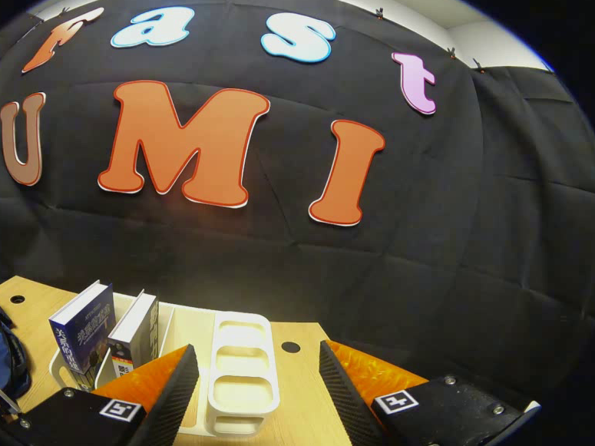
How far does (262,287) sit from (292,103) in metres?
0.53

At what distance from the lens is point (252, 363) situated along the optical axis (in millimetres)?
319

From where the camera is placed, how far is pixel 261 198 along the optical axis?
544 millimetres

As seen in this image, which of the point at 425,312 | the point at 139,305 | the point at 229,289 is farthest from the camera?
the point at 425,312

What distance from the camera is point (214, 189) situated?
1.657ft

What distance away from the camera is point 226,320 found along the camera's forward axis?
1.275 ft

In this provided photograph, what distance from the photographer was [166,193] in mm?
479

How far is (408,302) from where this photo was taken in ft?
2.54

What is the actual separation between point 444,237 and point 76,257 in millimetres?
1123

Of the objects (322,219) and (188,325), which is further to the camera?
(322,219)

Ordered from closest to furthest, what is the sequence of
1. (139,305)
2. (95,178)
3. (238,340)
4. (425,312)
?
1. (139,305)
2. (238,340)
3. (95,178)
4. (425,312)

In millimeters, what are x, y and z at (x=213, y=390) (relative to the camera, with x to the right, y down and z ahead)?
(-99, 250, 240)

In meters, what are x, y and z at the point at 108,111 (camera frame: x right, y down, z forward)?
(-0.398, -0.300, 0.377)

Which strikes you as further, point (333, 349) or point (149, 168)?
point (149, 168)

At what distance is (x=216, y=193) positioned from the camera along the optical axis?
0.51 metres

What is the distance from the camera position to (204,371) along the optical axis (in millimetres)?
392

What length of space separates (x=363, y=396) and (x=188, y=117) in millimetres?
554

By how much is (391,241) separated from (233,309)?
1.646 ft

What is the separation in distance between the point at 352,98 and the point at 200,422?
84.0cm

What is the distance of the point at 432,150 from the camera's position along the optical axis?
64.6cm

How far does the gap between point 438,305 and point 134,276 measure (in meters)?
1.07

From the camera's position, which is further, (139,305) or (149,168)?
(149,168)

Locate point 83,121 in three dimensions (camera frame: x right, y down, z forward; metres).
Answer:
(-0.468, -0.287, 0.360)
